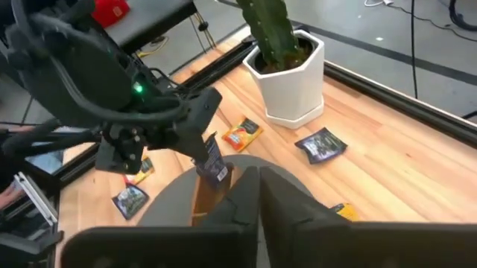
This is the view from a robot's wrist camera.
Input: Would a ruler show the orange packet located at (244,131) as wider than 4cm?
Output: yep
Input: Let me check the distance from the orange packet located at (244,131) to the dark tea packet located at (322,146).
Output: 17.4cm
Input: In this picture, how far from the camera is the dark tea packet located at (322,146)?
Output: 43.1cm
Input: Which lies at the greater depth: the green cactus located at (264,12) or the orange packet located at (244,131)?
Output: the orange packet
